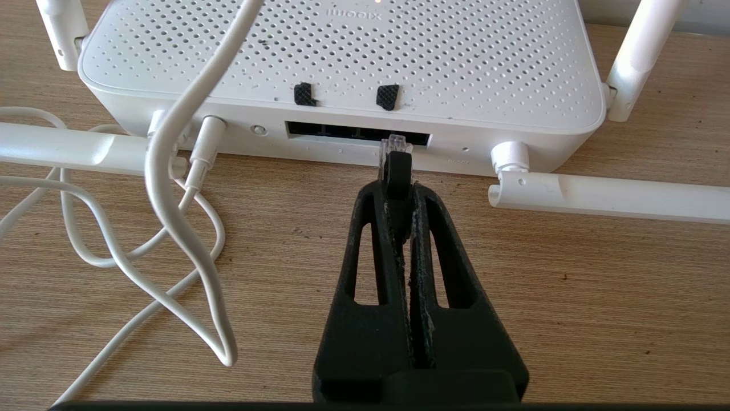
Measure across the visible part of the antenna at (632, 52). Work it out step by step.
Physical span ≈ 1.6 cm
Opposite edges: (621, 46), (654, 63)
Apparent span = sqrt((654 - 621)^2 + (63 - 46)^2) = 37 px
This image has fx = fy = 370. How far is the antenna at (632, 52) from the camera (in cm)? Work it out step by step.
Distance = focal length * physical span / apparent span = 370 * 1.6 / 37 = 16.0 cm
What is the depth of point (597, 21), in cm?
24.3
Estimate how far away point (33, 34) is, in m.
0.22
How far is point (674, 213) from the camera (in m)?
0.15
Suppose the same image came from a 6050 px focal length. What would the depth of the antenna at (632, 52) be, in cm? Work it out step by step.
Distance = focal length * physical span / apparent span = 6050 * 1.6 / 37 = 261.6 cm
